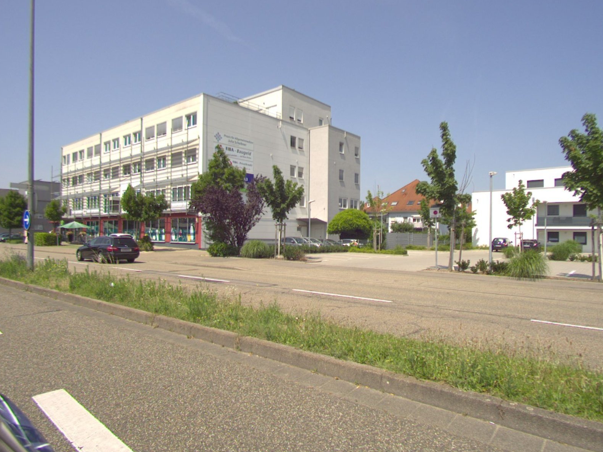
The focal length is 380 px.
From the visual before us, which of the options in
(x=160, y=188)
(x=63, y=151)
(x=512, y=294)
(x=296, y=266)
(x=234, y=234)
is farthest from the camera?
(x=63, y=151)

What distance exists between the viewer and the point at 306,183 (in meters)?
46.9

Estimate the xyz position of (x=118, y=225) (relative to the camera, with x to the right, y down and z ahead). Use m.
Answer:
(-22.00, -0.04, 46.44)

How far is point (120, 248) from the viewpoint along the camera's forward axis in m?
20.1

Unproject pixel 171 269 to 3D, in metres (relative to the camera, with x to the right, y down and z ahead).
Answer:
(-6.17, 2.01, 18.21)

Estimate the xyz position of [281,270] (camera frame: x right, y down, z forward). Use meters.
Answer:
(-0.92, 1.97, 17.40)

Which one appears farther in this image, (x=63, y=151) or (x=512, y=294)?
(x=63, y=151)

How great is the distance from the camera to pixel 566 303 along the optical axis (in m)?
9.10

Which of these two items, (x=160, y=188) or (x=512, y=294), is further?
(x=160, y=188)

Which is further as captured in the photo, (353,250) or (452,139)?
(353,250)

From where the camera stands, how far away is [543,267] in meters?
12.6

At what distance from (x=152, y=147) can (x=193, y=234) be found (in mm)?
12024

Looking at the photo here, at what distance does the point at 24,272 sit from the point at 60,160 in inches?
2245

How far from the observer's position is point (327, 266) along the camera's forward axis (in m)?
18.3

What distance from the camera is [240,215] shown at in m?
23.2

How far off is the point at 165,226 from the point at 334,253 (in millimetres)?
19088

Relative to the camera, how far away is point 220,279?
13.6 m

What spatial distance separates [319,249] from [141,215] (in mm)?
15340

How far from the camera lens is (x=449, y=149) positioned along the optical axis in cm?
1466

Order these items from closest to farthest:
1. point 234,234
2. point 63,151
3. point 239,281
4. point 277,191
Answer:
point 239,281 → point 277,191 → point 234,234 → point 63,151

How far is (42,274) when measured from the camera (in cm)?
1173

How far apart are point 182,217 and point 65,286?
93.9 feet

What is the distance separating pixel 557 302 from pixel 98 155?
54.2 metres
